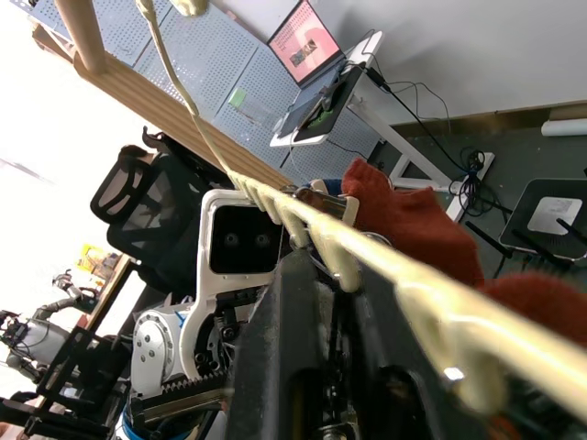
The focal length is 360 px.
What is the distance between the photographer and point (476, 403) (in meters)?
0.063

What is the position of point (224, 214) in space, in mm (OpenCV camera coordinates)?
(-38, -2, 194)

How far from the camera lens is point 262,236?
202 millimetres

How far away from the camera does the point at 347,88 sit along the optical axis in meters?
1.107

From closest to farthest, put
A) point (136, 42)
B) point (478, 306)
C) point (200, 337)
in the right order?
1. point (478, 306)
2. point (200, 337)
3. point (136, 42)

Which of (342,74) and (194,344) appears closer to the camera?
(194,344)

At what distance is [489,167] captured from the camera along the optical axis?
4.238 ft

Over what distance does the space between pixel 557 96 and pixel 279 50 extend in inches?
39.77

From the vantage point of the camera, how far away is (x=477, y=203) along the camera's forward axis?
1227 mm

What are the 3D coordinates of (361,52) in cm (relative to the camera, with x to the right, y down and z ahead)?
(22.1, -53.7, 115.1)

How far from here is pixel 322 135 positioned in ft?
3.526

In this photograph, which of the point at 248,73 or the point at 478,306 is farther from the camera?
the point at 248,73

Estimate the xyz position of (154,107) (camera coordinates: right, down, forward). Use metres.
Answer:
(-0.188, -0.150, 0.481)

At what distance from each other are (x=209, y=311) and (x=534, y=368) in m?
0.161

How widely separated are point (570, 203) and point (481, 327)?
3.729 feet

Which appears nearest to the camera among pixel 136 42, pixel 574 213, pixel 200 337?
pixel 200 337

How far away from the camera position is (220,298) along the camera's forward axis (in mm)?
179

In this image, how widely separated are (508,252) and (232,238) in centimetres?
105.7

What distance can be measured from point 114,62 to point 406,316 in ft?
1.695

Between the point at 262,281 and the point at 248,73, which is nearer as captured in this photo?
the point at 262,281

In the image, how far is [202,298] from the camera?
19.6cm

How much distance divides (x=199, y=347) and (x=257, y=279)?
1.84 inches

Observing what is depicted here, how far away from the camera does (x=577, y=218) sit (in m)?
0.918
